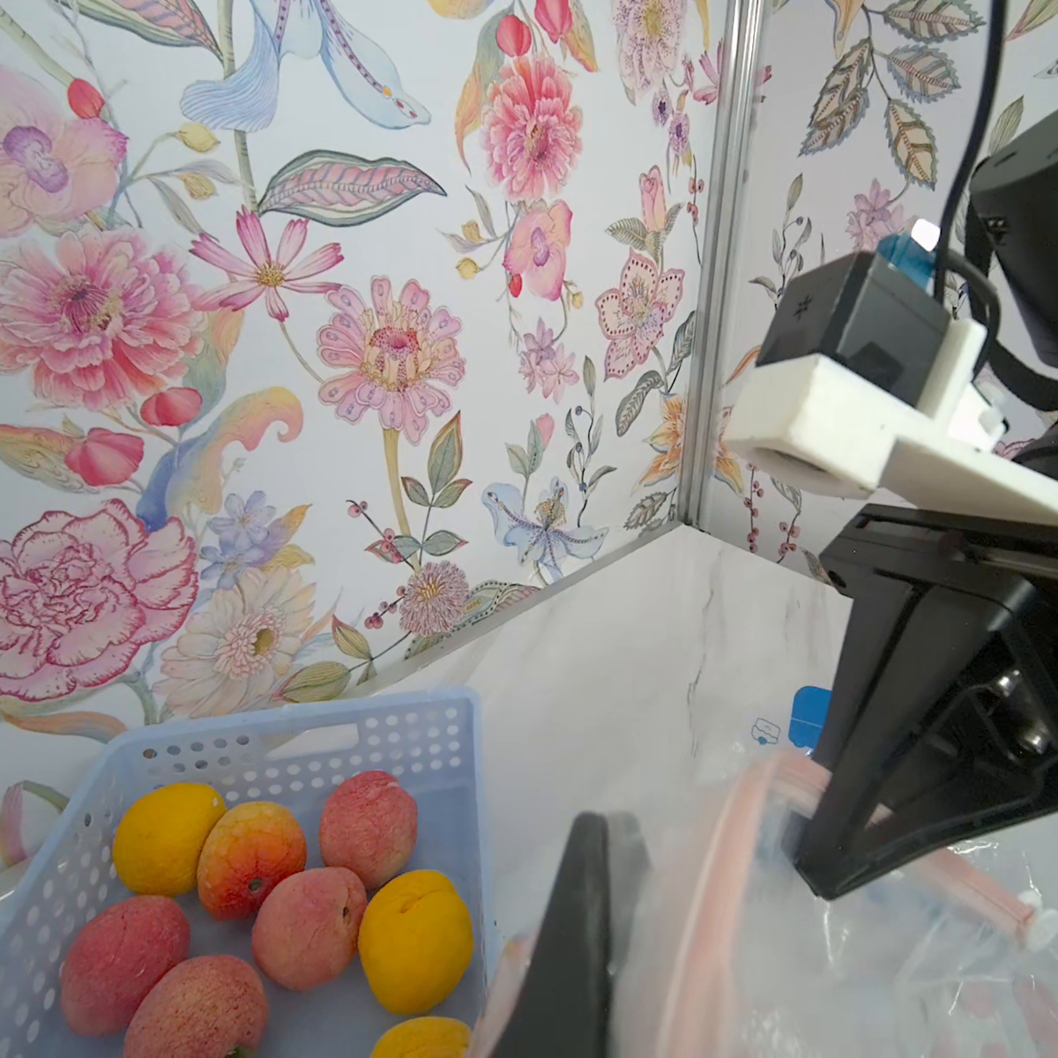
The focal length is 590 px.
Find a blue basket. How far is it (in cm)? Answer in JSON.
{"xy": [279, 755], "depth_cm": 44.2}
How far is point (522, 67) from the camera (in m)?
0.568
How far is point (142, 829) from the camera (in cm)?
37.5
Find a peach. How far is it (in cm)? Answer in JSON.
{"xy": [368, 828], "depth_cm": 39.4}
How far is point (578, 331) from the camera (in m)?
0.726
